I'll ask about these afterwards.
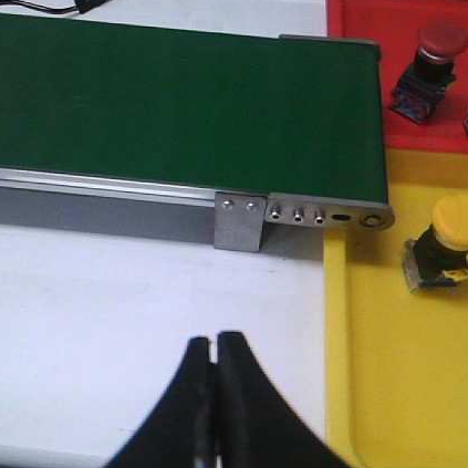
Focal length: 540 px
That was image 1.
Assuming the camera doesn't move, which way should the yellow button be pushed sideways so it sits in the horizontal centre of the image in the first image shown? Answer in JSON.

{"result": "left"}

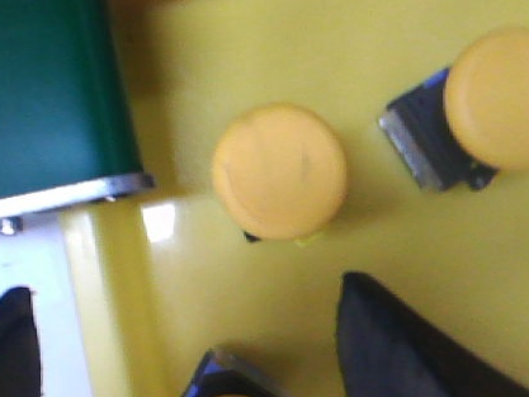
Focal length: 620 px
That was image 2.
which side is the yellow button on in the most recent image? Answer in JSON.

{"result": "right"}

